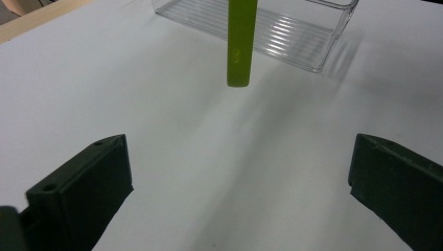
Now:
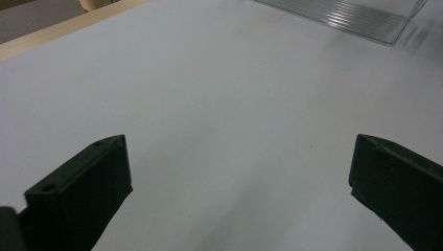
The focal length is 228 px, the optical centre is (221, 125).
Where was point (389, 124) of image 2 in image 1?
[310, 193]
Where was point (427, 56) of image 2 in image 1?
[355, 83]
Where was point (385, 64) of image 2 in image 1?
[310, 99]
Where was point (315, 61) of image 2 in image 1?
[230, 103]
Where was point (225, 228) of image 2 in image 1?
out of view
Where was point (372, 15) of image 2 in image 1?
[299, 30]
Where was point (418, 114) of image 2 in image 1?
[343, 171]
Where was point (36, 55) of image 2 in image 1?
out of view
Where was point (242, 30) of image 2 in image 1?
[147, 65]
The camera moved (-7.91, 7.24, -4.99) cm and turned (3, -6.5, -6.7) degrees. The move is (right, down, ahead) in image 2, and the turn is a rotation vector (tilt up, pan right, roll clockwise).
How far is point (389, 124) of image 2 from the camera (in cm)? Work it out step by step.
In image 1: (310, 193)
Lens distortion: small
Corrected for the turn = (310, 193) rotated by (-3, 6.5, 6.7) degrees = (333, 222)
Shift in y = 222 - 124 = 98 px
Pixels from centre = 222 - 125 = 97 px
Depth = (focal length × move down - pixels from centre × move ahead) / shift = (228 × 7.24 - 97 × (-4.99)) / 98 = (1650.72 - (-484.03)) / 98 = 2134.75 / 98 = 21.8 cm
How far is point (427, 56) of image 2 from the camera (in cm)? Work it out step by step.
In image 1: (355, 83)
Lens distortion: small
Corrected for the turn = (355, 83) rotated by (-3, 6.5, 6.7) degrees = (395, 111)
Shift in y = 111 - 56 = 55 px
Pixels from centre = 111 - 125 = -14 px
Depth = (focal length × move down - pixels from centre × move ahead) / shift = (228 × 7.24 - (-14) × (-4.99)) / 55 = (1650.72 - 69.86) / 55 = 1580.86 / 55 = 28.7 cm
